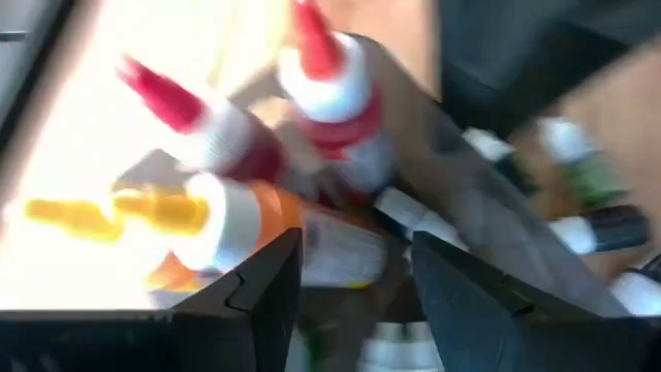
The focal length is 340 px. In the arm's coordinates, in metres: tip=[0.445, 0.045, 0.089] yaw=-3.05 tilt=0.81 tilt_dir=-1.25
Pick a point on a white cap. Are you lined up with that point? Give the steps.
White cap: at (221, 247)
Spot straight below the gripper: (385, 282)
Error right in the image ≈ -0.036 m
Error up in the image ≈ -0.005 m, after correcting for the viewing angle (in raw pixels, the point is above the landing spot)
Image right, in the arm's axes = (cos(yaw), sin(yaw)) = (cos(-3.05), sin(-3.05)) = (-0.996, -0.091)
Image up, in the arm's axes = (-sin(yaw), cos(yaw)) = (0.091, -0.996)
Move = error right · image right + error up · image up = -0.036 · (-0.996, -0.091) + (-0.005) · (0.091, -0.996) = (0.035, 0.008) m
New position = tip + move = (0.445, 0.045) + (0.035, 0.008) = (0.480, 0.053) m
Length of the move = √(0.035² + 0.008²) = 0.036 m
Lined up (within 0.02 m)? 0.036 ≥ 0.02, so no
